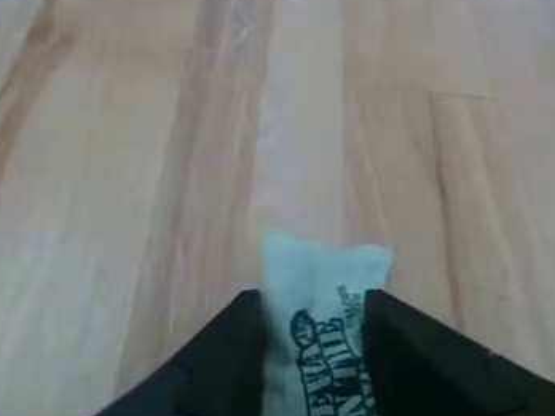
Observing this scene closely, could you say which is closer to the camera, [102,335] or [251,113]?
[102,335]

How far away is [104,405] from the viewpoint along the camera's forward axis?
0.084 metres

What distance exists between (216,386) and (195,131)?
58 mm

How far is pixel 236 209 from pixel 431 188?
4.0cm

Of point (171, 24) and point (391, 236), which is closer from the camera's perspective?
point (391, 236)

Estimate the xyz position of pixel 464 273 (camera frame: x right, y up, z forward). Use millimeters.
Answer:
(35, -12, 98)

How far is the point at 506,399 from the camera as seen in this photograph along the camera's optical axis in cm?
6.2

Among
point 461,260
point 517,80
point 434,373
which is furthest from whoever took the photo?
point 517,80

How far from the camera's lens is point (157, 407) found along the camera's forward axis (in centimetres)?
6.0

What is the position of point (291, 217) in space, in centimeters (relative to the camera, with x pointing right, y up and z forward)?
(0.2, -0.2, 9.9)

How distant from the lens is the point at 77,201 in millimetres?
99

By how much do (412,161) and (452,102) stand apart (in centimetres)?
2.0

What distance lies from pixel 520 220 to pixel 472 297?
2.0 centimetres

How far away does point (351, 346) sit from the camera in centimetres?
9.7

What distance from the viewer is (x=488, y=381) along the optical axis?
67 millimetres

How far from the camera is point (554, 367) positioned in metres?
0.097

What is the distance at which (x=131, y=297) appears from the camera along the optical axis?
89 millimetres

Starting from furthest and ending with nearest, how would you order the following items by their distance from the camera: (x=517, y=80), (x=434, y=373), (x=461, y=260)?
(x=517, y=80)
(x=461, y=260)
(x=434, y=373)

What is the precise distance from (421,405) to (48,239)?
0.238 ft

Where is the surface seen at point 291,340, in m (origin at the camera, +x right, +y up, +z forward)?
(0.002, -0.025, 0.097)

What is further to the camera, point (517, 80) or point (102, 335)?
point (517, 80)

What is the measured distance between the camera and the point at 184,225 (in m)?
0.096

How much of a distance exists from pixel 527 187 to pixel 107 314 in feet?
0.283
